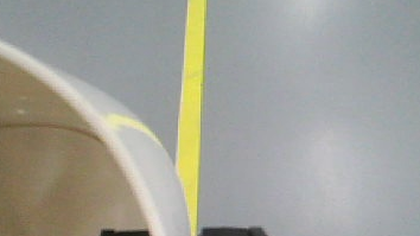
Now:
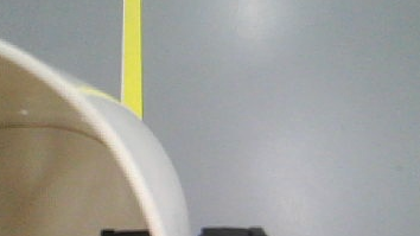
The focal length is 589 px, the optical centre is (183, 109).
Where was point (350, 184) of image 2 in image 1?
[389, 129]
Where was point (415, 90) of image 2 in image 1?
out of view
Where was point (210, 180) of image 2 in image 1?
[257, 117]
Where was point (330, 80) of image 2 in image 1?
[378, 39]
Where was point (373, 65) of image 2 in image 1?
out of view
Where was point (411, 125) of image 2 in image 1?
out of view
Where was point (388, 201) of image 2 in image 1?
out of view
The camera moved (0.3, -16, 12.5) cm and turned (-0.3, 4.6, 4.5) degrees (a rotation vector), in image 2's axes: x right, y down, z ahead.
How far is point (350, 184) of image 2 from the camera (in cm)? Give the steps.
Match in image 1: (389, 129)
Lens distortion: small
Corrected for the turn = (389, 129) rotated by (0.3, -4.6, -4.5) degrees = (338, 111)
Shift in y = 111 − 184 = -73 px
Pixels from centre = 111 − 109 = 2 px
Depth = (focal length × move down − pixels from centre × move ahead) / shift = (589 × (-16) − 2 × 12.5) / (-73) = (-9424 − 25) / (-73) = -9449 / (-73) = 129.4 cm
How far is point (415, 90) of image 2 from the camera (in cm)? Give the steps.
Match in image 1: out of view, so can't triangulate
Estimated depth ≈ 148.5 cm
